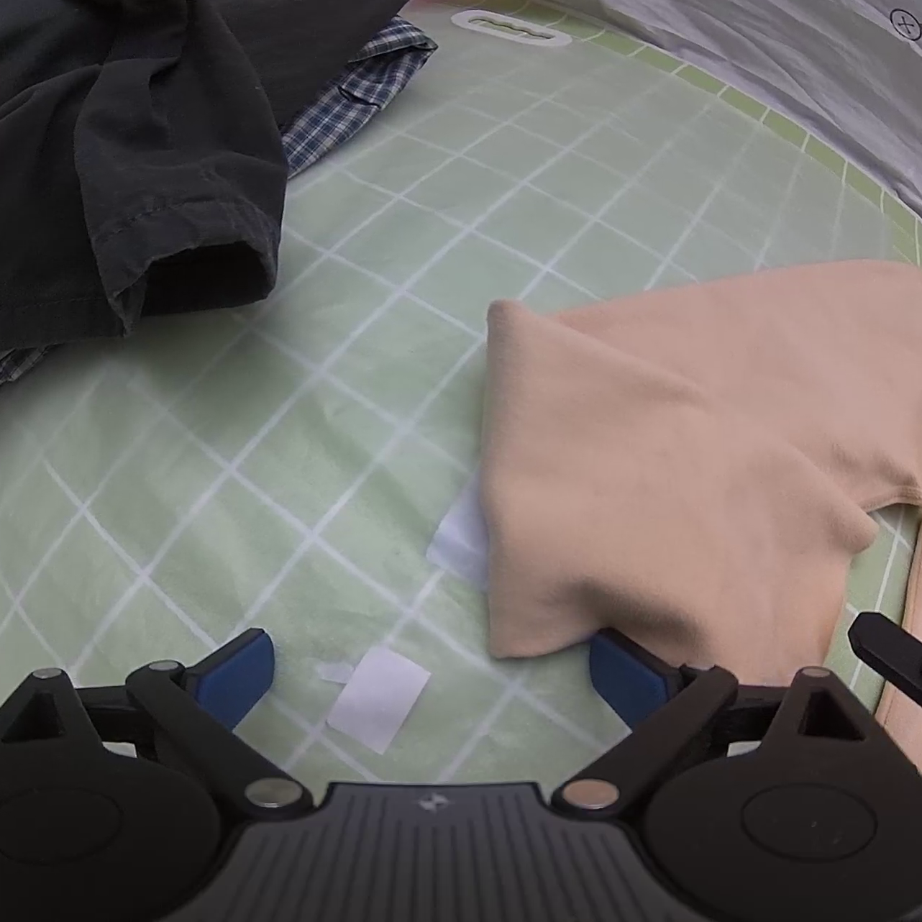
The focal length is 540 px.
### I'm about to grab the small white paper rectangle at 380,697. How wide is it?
roughly 0.020 m

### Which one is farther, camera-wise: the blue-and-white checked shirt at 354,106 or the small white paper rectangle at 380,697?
the blue-and-white checked shirt

